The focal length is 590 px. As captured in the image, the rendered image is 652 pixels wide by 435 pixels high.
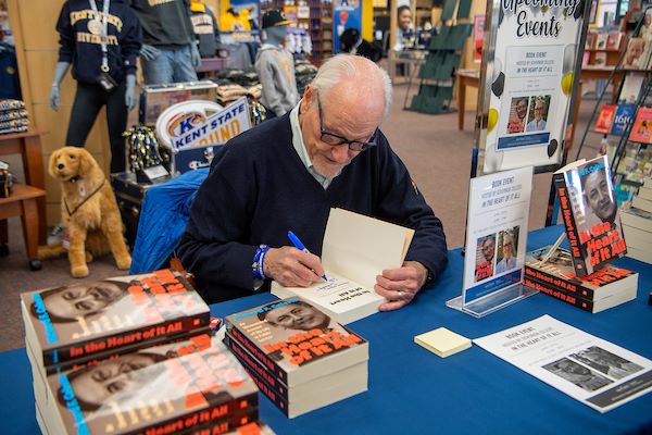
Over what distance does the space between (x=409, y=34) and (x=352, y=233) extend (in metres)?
13.3

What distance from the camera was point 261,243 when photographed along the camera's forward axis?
5.59 feet

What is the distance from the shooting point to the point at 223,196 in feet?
5.36

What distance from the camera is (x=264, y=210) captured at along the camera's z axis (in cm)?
167

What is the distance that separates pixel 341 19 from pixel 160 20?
10.7 m

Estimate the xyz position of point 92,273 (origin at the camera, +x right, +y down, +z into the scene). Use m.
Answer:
(-1.41, 0.34, 3.58)

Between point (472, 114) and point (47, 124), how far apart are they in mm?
6962

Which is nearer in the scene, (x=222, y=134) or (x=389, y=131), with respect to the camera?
(x=222, y=134)

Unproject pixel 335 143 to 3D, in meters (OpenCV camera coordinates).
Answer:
(0.02, -0.19, 1.52)

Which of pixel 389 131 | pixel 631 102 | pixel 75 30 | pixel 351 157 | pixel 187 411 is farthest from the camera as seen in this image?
pixel 389 131

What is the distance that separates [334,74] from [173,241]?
1098mm

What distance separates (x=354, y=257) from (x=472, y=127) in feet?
24.0

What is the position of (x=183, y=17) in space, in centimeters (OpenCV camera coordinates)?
(-114, -159, 471)

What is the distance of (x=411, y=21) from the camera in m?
14.8

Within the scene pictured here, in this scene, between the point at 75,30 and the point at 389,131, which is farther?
the point at 389,131

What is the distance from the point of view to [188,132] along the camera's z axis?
3.29 meters

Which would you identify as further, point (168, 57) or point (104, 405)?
point (168, 57)

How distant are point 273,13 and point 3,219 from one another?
2802mm

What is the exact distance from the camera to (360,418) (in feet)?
3.18

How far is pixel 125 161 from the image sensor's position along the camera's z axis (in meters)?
4.30

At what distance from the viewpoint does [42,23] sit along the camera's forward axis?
4086 millimetres

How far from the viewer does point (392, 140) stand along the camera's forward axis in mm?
7410

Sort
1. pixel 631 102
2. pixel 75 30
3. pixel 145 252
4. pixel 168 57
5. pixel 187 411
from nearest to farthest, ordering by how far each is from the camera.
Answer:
1. pixel 187 411
2. pixel 145 252
3. pixel 631 102
4. pixel 75 30
5. pixel 168 57
